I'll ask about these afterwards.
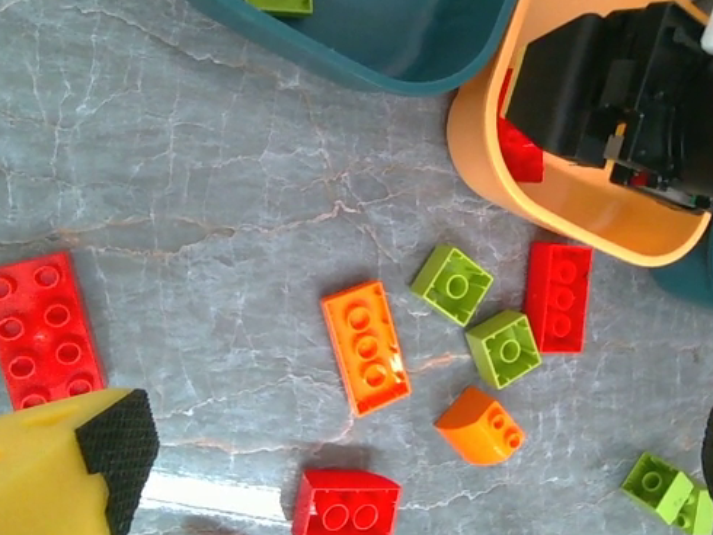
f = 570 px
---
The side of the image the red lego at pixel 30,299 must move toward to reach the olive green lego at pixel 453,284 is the right.
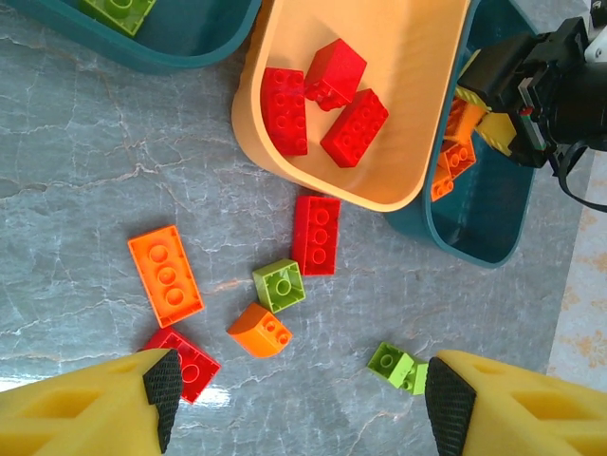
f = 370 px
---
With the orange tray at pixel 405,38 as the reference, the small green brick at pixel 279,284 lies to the left in the picture.
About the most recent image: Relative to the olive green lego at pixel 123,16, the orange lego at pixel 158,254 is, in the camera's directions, 1.0 centimeters to the right, 14.2 centimeters down and 3.1 centimeters forward.
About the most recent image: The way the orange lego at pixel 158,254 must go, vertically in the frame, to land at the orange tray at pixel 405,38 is up.
